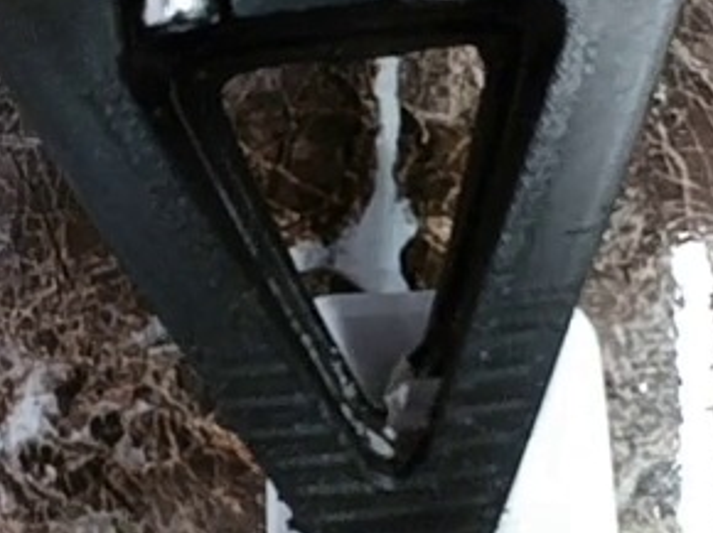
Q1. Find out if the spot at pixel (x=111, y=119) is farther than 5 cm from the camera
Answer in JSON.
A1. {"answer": true}

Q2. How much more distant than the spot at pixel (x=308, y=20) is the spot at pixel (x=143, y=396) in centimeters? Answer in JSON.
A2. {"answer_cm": 6.3}

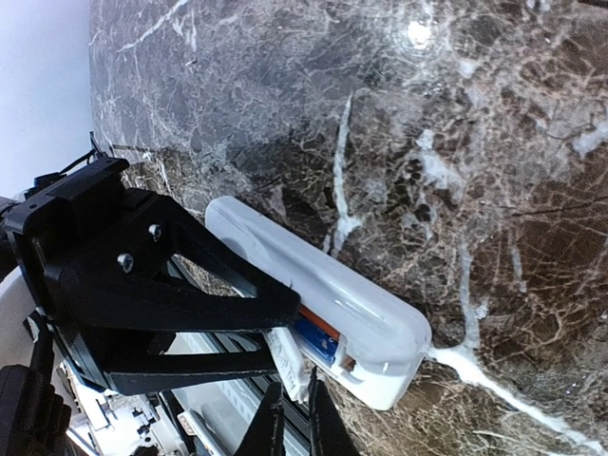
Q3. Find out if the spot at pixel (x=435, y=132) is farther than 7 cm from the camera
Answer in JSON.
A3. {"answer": true}

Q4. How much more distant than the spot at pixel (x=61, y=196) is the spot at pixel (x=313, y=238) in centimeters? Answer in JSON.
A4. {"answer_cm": 4.4}

